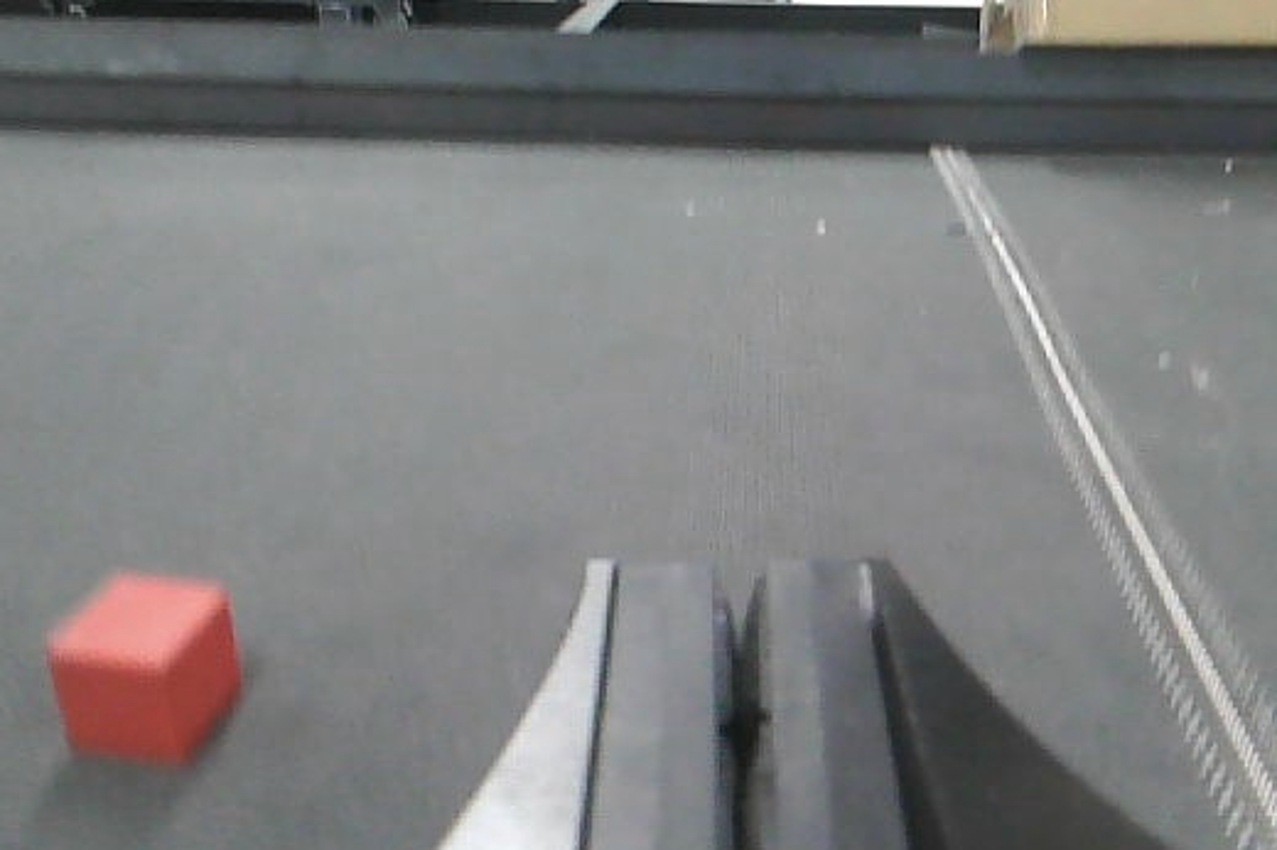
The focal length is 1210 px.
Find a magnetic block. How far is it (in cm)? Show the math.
Location: (146, 666)
Edges: (143, 576), (143, 760)
Apparent span = 760 - 576 = 184 px
True span ~ 5.2 cm
Distance from the camera = focal length * true span / apparent span = 1210 * 5.2 / 184 = 34.2 cm
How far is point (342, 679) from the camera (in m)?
0.37
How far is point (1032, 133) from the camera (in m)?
0.95
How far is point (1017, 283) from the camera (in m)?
0.69
